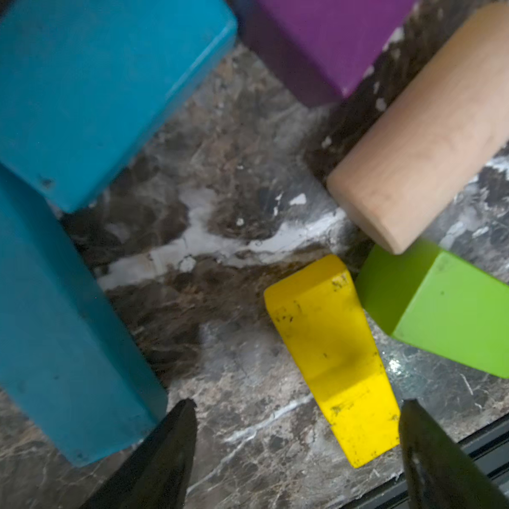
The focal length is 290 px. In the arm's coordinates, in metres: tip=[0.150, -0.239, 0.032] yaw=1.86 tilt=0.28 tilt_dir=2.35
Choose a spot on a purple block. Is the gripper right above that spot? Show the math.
Purple block: pixel (318, 41)
Where the gripper would land: (282, 363)
Gap right in the image ~ 0.003 m
Gap up in the image ~ 0.098 m
Image right, in the arm's axes = (cos(yaw), sin(yaw)) = (cos(1.86), sin(1.86)) = (-0.285, 0.958)
Image up, in the arm's axes = (-sin(yaw), cos(yaw)) = (-0.958, -0.285)
Move = gap right * image right + gap up * image up = 0.003 * (-0.285, 0.958) + 0.098 * (-0.958, -0.285) = (-0.095, -0.025) m
Target = tip + move = (0.150, -0.239) + (-0.095, -0.025) = (0.055, -0.264) m
Length of the move = sqrt((-0.095)**2 + (-0.025)**2) = 0.098 m
Lined up (within 0.02 m)? 0.098 >= 0.02, so no
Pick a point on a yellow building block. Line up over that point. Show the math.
Yellow building block: pixel (313, 303)
Where the gripper would land: (282, 363)
Gap right in the image ~ 0.007 m
Gap up in the image ~ 0.034 m
Image right, in the arm's axes = (cos(yaw), sin(yaw)) = (cos(1.86), sin(1.86)) = (-0.285, 0.958)
Image up, in the arm's axes = (-sin(yaw), cos(yaw)) = (-0.958, -0.285)
Move = gap right * image right + gap up * image up = 0.007 * (-0.285, 0.958) + 0.034 * (-0.958, -0.285) = (-0.035, -0.003) m
Target = tip + move = (0.150, -0.239) + (-0.035, -0.003) = (0.115, -0.242) m
Length of the move = sqrt((-0.035)**2 + (-0.003)**2) = 0.035 m
Lined up already (within 0.02 m)? 0.035 >= 0.02, so no
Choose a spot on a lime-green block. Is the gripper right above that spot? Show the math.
Lime-green block: pixel (437, 304)
Where the gripper would land: (282, 363)
Gap right in the image ~ 0.042 m
Gap up in the image ~ 0.036 m
Image right, in the arm's axes = (cos(yaw), sin(yaw)) = (cos(1.86), sin(1.86)) = (-0.285, 0.958)
Image up, in the arm's axes = (-sin(yaw), cos(yaw)) = (-0.958, -0.285)
Move = gap right * image right + gap up * image up = 0.042 * (-0.285, 0.958) + 0.036 * (-0.958, -0.285) = (-0.046, 0.030) m
Target = tip + move = (0.150, -0.239) + (-0.046, 0.030) = (0.104, -0.209) m
Length of the move = sqrt((-0.046)**2 + 0.030**2) = 0.055 m
Lined up (within 0.02 m)? 0.055 >= 0.02, so no
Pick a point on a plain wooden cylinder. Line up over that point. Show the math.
Plain wooden cylinder: pixel (488, 80)
Where the gripper would land: (282, 363)
Gap right in the image ~ 0.045 m
Gap up in the image ~ 0.093 m
Image right, in the arm's axes = (cos(yaw), sin(yaw)) = (cos(1.86), sin(1.86)) = (-0.285, 0.958)
Image up, in the arm's axes = (-sin(yaw), cos(yaw)) = (-0.958, -0.285)
Move = gap right * image right + gap up * image up = 0.045 * (-0.285, 0.958) + 0.093 * (-0.958, -0.285) = (-0.102, 0.017) m
Target = tip + move = (0.150, -0.239) + (-0.102, 0.017) = (0.048, -0.222) m
Length of the move = sqrt((-0.102)**2 + 0.017**2) = 0.103 m
Lined up already (within 0.02 m)? 0.103 >= 0.02, so no
